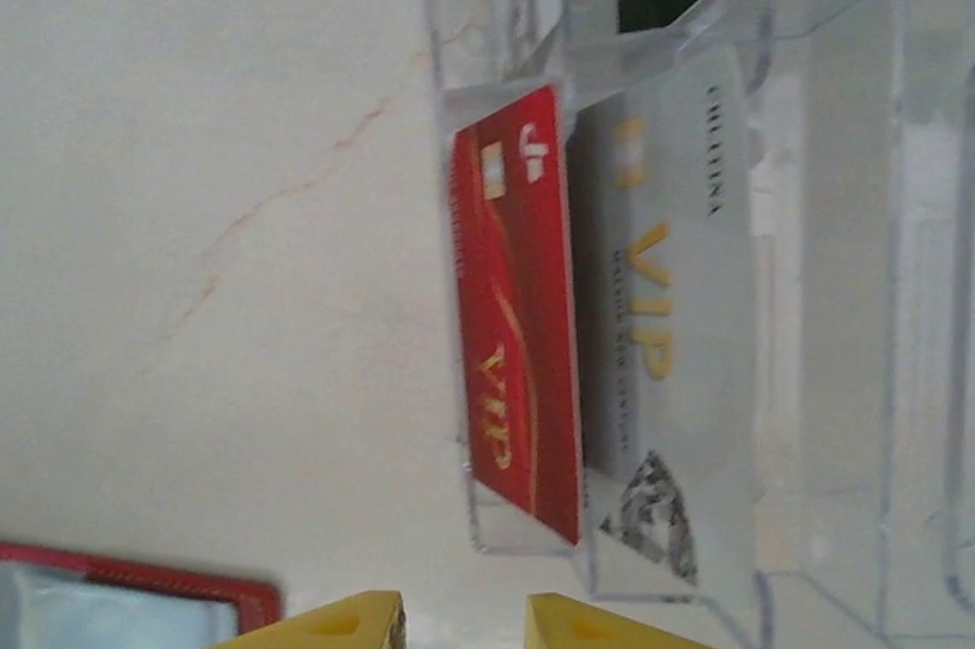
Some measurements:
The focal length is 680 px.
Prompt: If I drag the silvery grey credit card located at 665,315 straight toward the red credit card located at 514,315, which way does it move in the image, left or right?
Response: Left.

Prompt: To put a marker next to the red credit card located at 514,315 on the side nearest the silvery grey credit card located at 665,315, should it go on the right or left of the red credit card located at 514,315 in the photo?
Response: Right.

